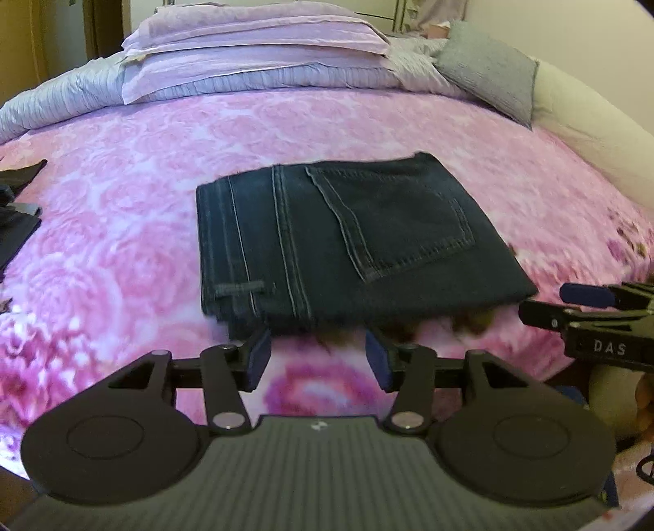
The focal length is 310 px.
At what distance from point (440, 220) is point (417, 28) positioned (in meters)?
1.99

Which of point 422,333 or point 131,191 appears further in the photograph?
point 131,191

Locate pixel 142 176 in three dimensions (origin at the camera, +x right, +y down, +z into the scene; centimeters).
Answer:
(-27.1, -13.7, 39.4)

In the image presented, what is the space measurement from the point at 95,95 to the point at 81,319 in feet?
2.27

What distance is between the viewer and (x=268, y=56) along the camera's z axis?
64.3 cm

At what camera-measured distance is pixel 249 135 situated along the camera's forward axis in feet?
1.67

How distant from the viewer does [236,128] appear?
0.53 metres

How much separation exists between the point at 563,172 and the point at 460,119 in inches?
13.27

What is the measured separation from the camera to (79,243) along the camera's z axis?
28.4 centimetres

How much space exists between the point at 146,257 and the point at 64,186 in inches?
11.88

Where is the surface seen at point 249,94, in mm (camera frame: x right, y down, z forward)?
(-181, -438, 674)

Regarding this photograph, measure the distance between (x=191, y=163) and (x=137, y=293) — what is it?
10.08 inches

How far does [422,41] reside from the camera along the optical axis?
1039 mm

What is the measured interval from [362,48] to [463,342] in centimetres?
78.2

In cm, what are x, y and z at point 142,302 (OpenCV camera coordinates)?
(-16.2, 3.4, 24.3)

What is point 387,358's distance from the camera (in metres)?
0.10

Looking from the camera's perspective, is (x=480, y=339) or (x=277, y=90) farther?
(x=277, y=90)

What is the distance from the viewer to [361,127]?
58.3 cm

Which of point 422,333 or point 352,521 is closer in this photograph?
point 352,521

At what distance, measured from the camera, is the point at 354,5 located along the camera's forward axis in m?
1.57

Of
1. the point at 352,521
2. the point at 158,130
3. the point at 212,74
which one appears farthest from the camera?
the point at 212,74

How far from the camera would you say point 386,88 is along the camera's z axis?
82.3 centimetres

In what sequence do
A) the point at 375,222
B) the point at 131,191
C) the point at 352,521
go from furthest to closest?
1. the point at 131,191
2. the point at 375,222
3. the point at 352,521
